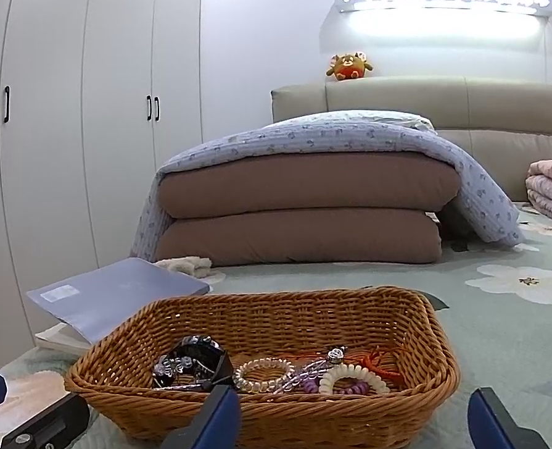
closest to cam between the surface at (216, 430) and the surface at (325, 225)? Reply in plain English.
The surface at (216, 430) is nearer.
closest to cam between the surface at (192, 6) and the surface at (422, 207)? Reply in plain English.
The surface at (422, 207) is nearer.
closest to cam between the surface at (424, 154) and the surface at (353, 310)? Reply in plain English.
The surface at (353, 310) is nearer.
